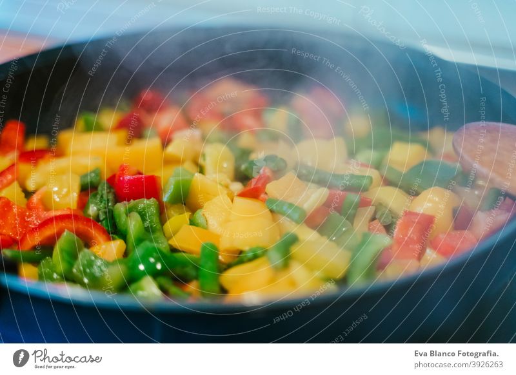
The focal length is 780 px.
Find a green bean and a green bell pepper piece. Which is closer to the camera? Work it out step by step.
Green bean: at (335, 179), depth ≈ 41.6 cm
Green bell pepper piece: at (161, 263), depth ≈ 37.2 cm
Comparison: 37.2 < 41.6
Closer: green bell pepper piece
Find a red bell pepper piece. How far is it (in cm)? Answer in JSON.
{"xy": [59, 227], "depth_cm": 38.2}
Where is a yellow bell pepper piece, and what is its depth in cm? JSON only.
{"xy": [62, 169], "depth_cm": 41.6}
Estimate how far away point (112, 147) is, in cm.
42.7
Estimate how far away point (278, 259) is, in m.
0.381
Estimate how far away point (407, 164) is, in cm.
42.5
